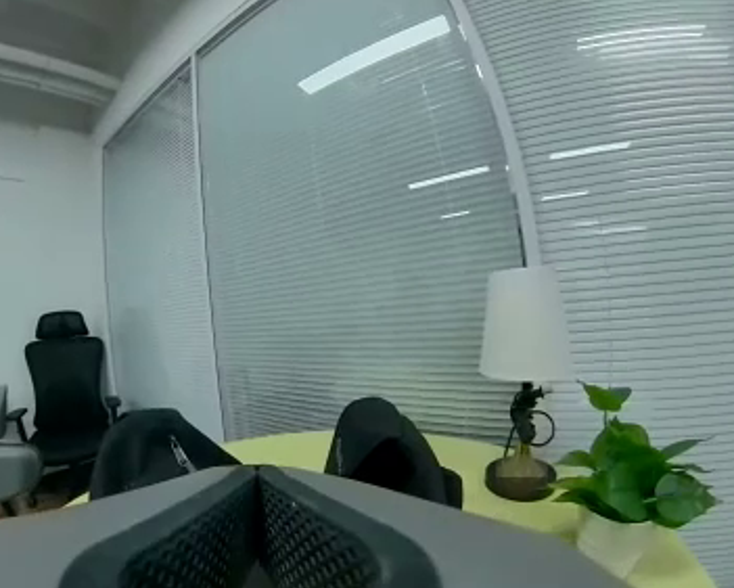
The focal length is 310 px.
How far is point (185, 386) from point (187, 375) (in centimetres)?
5.9

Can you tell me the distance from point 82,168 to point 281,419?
2.261 m

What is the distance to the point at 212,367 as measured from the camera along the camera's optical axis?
1.158 meters

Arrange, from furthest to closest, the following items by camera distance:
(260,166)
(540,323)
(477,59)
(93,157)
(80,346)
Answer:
1. (93,157)
2. (80,346)
3. (260,166)
4. (477,59)
5. (540,323)

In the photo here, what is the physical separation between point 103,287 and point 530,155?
2344 millimetres

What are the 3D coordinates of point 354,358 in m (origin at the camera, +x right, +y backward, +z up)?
(-0.033, -0.938, -0.191)

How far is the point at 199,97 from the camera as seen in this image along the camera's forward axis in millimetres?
1196

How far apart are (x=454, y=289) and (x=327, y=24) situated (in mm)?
1006

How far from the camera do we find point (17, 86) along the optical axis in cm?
112.7

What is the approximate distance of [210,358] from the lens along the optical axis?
3.827 ft

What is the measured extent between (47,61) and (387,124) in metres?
2.140

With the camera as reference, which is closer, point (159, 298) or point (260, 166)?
point (260, 166)

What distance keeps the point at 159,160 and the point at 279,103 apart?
79.1 centimetres

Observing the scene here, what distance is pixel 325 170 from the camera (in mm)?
967

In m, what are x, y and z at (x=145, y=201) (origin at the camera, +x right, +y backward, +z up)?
(-1.153, -1.371, 0.520)

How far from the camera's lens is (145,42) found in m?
1.391

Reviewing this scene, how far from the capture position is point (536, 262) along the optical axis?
29.75 inches

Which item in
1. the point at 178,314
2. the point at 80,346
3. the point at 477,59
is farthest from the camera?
the point at 80,346

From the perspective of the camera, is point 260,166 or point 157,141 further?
point 157,141

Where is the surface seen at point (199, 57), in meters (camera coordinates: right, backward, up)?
(-0.735, -1.197, 1.199)

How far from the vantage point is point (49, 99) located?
1359 millimetres

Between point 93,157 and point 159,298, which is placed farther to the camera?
point 93,157

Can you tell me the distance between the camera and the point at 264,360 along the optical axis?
1.060 m
